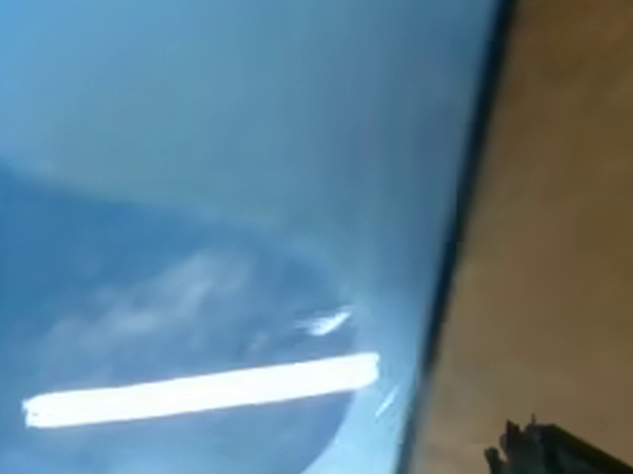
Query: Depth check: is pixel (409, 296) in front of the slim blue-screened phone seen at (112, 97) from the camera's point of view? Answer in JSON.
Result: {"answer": false}
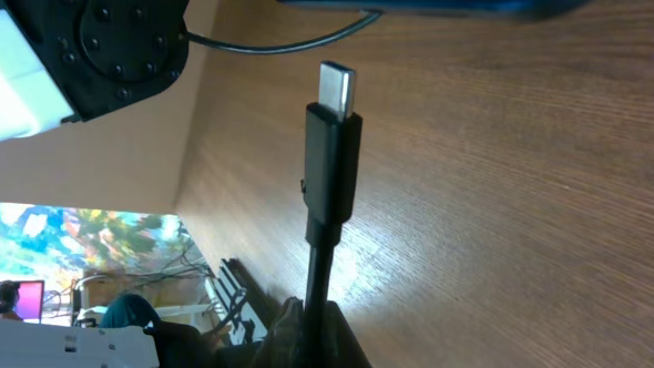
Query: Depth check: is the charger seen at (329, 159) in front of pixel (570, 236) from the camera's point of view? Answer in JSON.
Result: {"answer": true}
